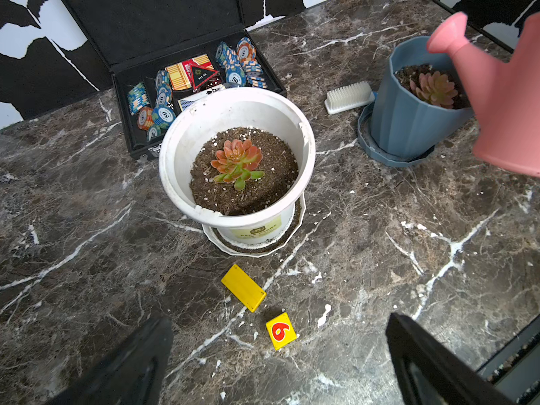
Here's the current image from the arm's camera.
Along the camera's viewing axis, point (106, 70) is 48.9 centimeters out.
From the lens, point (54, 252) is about 35.9 centimeters away.
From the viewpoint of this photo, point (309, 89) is 45.6 centimeters away.
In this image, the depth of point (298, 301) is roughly 31.2 centimeters.
